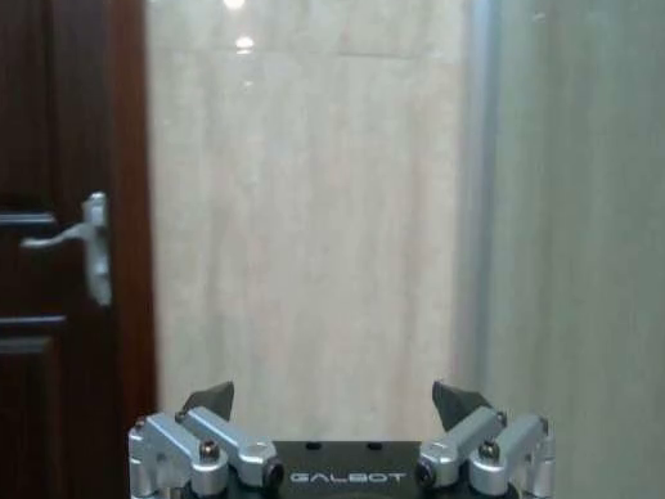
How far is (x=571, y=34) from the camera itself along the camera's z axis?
69.0cm

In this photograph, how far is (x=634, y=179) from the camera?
701 millimetres

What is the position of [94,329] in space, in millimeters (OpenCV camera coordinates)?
(-439, 111, 748)

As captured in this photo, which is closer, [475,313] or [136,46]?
[136,46]

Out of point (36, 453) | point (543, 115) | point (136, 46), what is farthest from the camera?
point (36, 453)

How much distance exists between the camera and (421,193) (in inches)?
27.98

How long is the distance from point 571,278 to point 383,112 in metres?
0.38

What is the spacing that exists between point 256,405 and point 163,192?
303 mm

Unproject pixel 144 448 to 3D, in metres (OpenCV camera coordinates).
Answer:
(-0.064, 0.051, 0.138)

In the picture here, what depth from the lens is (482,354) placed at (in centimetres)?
71.6

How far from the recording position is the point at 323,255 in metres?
0.69

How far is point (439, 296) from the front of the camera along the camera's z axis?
73.1 cm

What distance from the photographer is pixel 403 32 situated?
68.7cm

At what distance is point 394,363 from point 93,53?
0.66m

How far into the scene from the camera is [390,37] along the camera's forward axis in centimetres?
68.4

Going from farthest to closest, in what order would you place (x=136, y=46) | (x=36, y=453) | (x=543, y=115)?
(x=36, y=453)
(x=543, y=115)
(x=136, y=46)

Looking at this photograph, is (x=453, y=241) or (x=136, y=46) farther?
(x=453, y=241)

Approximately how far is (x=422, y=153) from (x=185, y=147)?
0.38 meters

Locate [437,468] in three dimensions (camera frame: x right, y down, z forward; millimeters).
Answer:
(31, 49, 126)

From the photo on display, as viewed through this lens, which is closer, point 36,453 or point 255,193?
point 255,193

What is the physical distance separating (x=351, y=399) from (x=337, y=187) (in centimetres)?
27.4

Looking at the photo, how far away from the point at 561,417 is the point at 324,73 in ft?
1.96

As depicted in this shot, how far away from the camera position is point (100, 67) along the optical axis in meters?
0.70
